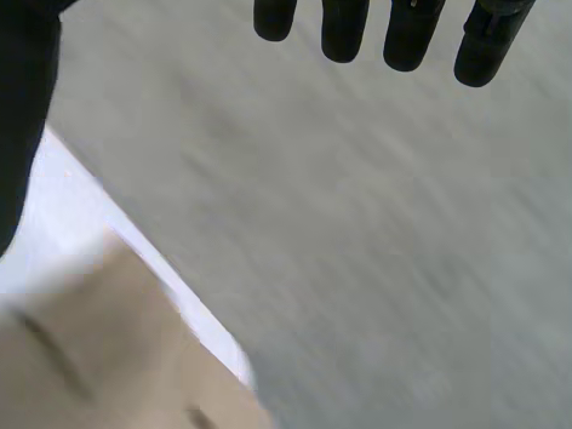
i need the depth for the surface at (242,45)
Tell me briefly. Looks like 543 mm.
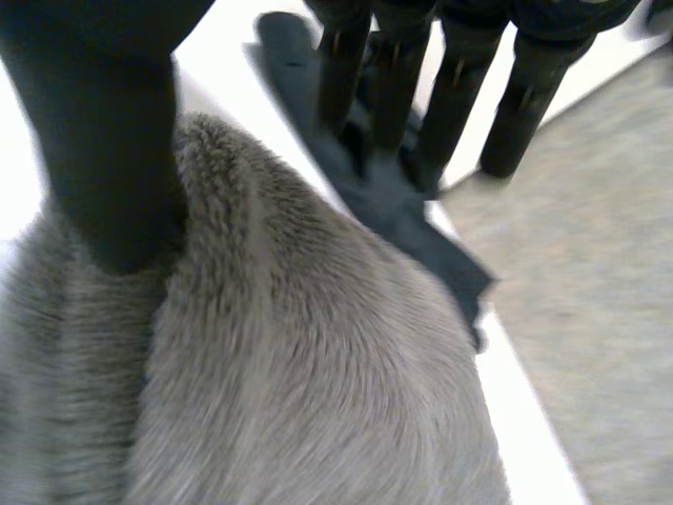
i need the depth for the surface at (387,196)
Tell me briefly. Looks like 471 mm.
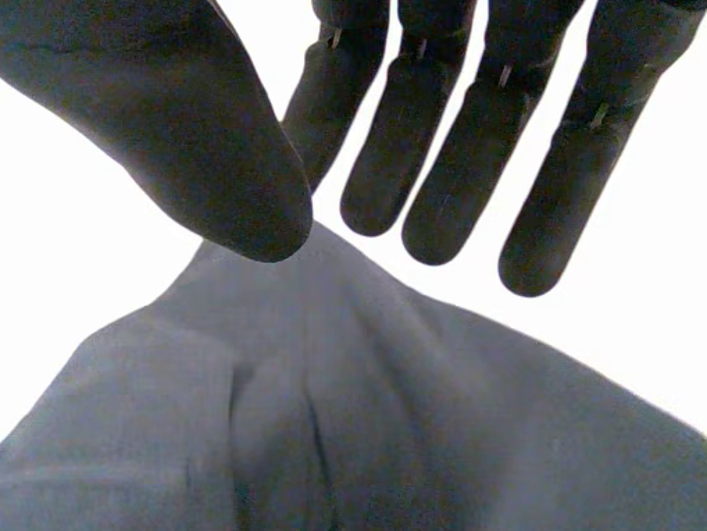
i need the depth for the surface at (664,161)
Tell me briefly. Looks like 553 mm.
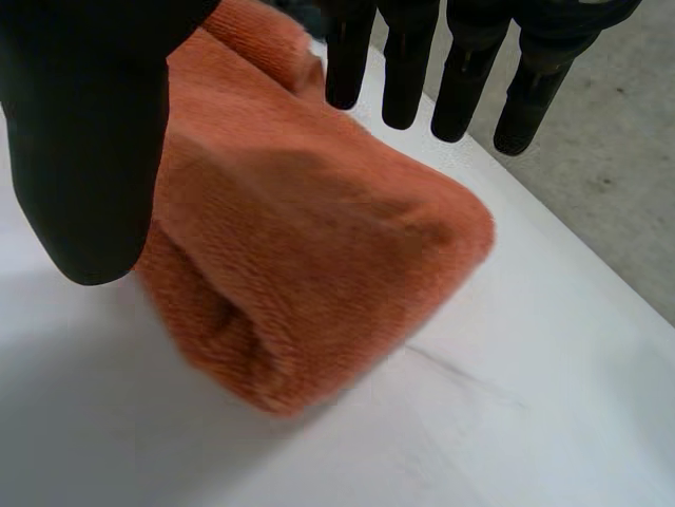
i need the depth for the surface at (586,109)
Tell me briefly. Looks like 565 mm.
